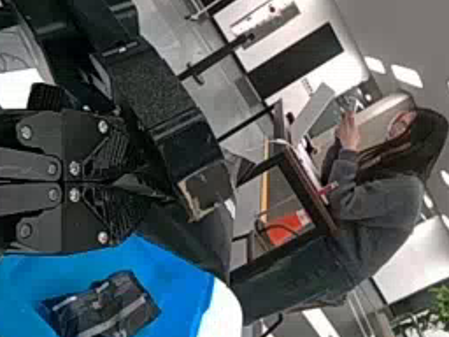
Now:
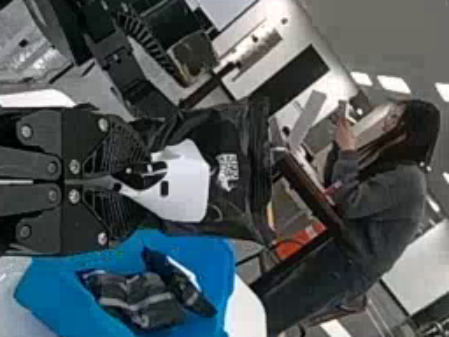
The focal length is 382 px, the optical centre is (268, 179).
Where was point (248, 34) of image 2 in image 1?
[265, 3]
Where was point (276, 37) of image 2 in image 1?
[293, 10]
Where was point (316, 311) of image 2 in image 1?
[296, 304]
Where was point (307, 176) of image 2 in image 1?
[305, 172]
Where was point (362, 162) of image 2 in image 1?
[362, 163]
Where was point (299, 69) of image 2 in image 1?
[312, 46]
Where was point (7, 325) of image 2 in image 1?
out of view
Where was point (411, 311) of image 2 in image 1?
[389, 300]
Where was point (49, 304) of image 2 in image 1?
[9, 328]
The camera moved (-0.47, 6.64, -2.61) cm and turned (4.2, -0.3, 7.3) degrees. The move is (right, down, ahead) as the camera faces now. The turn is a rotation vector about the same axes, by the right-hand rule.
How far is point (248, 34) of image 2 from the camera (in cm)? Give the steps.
Match in image 1: (265, 3)
Lens distortion: small
Corrected for the turn = (265, 3) rotated by (-4.2, 0.3, -7.3) degrees = (247, 37)
Shift in y = 37 - 34 = 3 px, too small to triangulate
Estimated depth ≈ 637.8 cm
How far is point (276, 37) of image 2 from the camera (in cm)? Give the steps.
Match in image 1: (293, 10)
Lens distortion: small
Corrected for the turn = (293, 10) rotated by (-4.2, 0.3, -7.3) degrees = (275, 41)
Shift in y = 41 - 37 = 4 px, too small to triangulate
Estimated depth ≈ 650.3 cm
